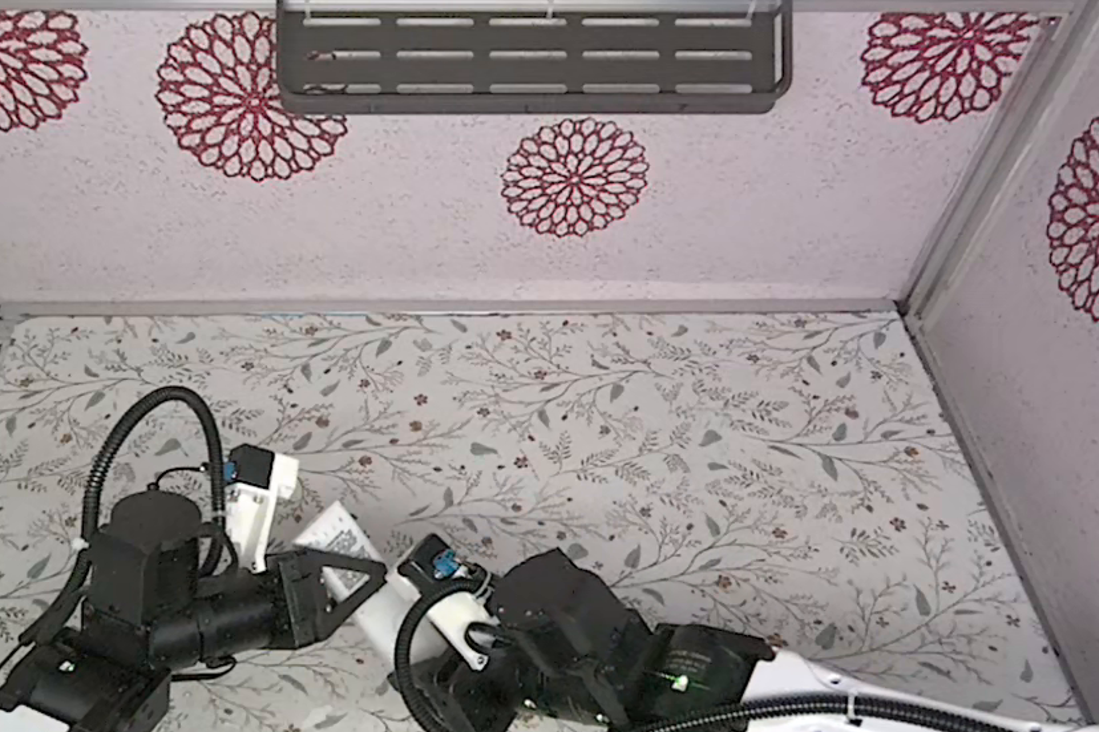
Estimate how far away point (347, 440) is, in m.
1.110
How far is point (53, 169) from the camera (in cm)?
112.0
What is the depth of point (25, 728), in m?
0.551
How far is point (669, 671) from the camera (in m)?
0.581
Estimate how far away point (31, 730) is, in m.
0.549
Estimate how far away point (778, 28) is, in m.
0.937
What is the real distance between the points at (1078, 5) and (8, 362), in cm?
119.9
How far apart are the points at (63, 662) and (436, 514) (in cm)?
51.2
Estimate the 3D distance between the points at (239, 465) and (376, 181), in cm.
53.2
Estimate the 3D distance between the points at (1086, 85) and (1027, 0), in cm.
11.0
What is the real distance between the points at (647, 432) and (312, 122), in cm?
50.8
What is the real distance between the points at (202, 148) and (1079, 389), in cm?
95.6
